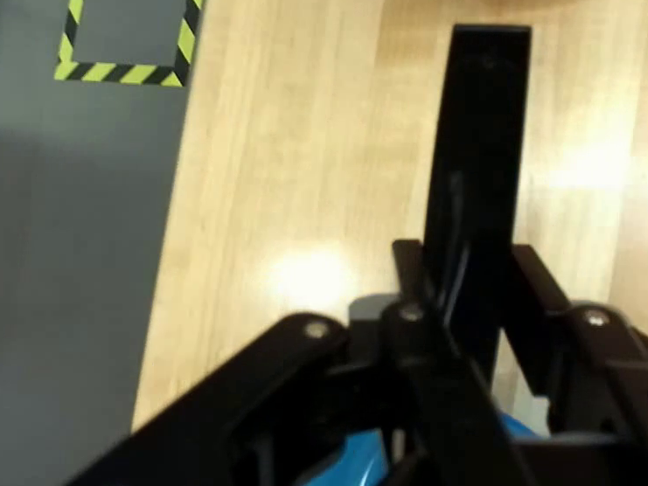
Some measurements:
Input: I want to know how far the surface at (x=646, y=263) is from the camera.
Output: 22.2 centimeters
Input: Is it the case that the surface at (x=285, y=36) is closer to the camera than the flat black bar at (x=484, y=106)? (Y/N)
Output: N
Input: Please report the distance between the lens and the surface at (x=261, y=341).
Output: 11.6 centimeters
Input: what depth is the surface at (x=219, y=176) at
Output: 31.3 centimeters
Input: Please tell me the depth of the surface at (x=178, y=38) as seen from the camera.
Output: 168.7 centimeters
